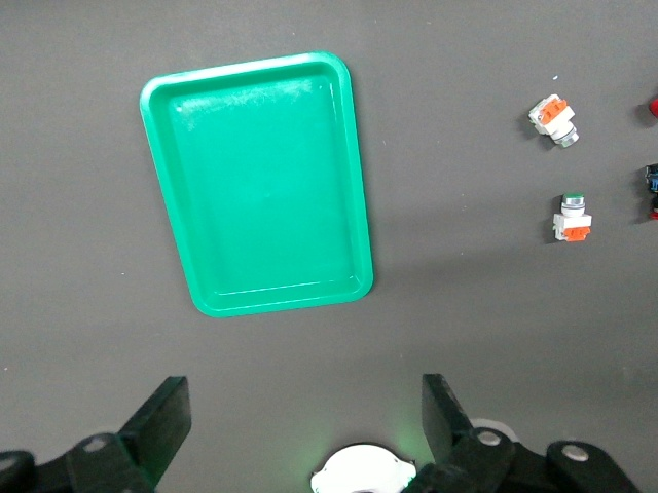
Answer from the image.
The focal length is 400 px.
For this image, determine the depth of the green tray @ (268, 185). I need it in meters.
0.55 m
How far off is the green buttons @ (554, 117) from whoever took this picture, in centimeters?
49 cm
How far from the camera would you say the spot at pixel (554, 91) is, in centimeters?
51 cm
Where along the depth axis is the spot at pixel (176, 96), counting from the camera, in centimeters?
51 cm
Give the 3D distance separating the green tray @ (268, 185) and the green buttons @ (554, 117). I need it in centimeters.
38 cm
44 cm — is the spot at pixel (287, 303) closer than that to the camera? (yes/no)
no
